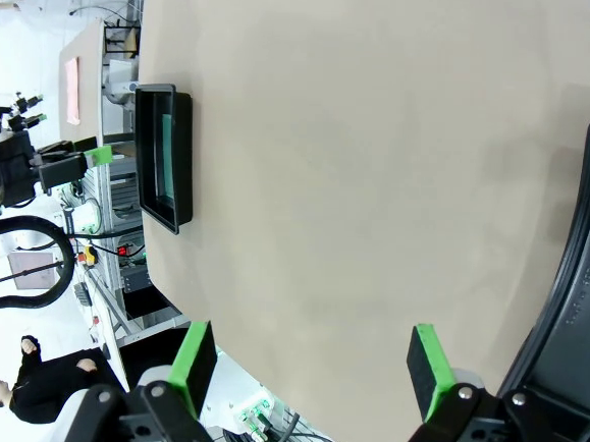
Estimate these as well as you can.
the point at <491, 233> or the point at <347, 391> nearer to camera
the point at <491, 233>
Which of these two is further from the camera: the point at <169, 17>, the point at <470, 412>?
the point at <169, 17>
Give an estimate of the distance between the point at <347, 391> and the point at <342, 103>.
26.6 centimetres
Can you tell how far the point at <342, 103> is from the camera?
27.1 centimetres
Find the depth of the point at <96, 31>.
119.8 centimetres
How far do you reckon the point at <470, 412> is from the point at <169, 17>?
53.8 centimetres
